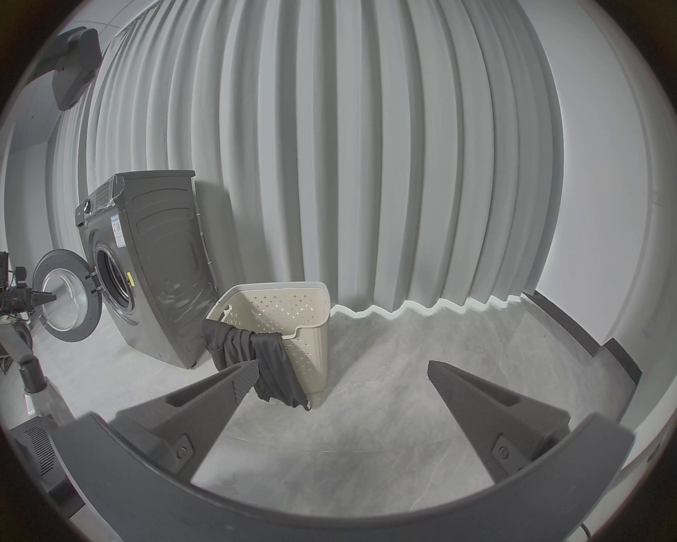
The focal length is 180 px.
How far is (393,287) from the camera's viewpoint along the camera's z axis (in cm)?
99.6

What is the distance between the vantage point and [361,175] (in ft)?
2.501

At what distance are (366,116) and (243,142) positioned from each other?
1.934 feet

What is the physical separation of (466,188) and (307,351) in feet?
3.410

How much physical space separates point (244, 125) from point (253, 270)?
0.761 m

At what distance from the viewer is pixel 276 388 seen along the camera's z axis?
1.658ft

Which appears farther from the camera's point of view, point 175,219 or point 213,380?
point 175,219

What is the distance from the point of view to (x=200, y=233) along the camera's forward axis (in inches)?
29.88

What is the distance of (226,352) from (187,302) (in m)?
0.451

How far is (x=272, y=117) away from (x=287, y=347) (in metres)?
0.931

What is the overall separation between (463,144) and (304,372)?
4.011ft

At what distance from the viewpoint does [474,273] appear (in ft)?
3.048

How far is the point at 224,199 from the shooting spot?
86.0 cm

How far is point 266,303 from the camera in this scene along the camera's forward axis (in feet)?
2.300

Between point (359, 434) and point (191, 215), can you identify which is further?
point (191, 215)

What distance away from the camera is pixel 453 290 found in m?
1.023

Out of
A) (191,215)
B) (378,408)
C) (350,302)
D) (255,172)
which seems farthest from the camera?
(350,302)

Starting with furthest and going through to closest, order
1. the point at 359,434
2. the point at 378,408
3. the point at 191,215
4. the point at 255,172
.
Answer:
the point at 255,172 → the point at 191,215 → the point at 378,408 → the point at 359,434

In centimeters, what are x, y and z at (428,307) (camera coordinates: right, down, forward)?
(55.3, 23.2, 105.0)

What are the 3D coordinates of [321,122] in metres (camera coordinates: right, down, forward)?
(-0.077, -0.645, 0.665)

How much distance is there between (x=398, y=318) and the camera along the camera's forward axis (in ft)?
3.337

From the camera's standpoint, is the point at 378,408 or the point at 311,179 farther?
the point at 311,179

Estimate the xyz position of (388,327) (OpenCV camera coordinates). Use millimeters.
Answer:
(269, 316, 952)
